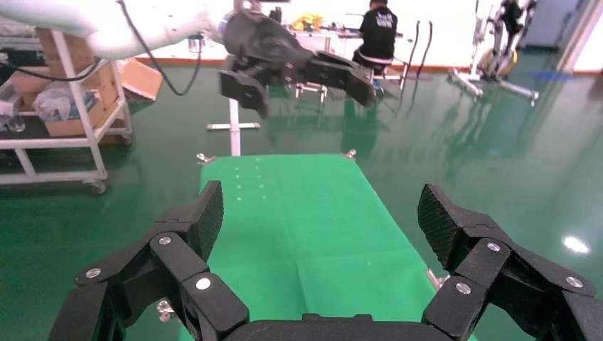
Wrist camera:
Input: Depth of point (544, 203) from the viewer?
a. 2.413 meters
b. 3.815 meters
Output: a. 2.413 meters
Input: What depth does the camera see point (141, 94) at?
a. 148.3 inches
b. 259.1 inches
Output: a. 148.3 inches
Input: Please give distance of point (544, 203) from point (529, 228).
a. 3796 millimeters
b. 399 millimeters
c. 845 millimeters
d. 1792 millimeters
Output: b. 399 millimeters
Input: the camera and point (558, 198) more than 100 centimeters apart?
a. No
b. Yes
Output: b. Yes
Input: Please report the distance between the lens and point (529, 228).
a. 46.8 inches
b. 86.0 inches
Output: b. 86.0 inches
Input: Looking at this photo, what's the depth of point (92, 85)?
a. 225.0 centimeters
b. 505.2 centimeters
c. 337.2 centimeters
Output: a. 225.0 centimeters
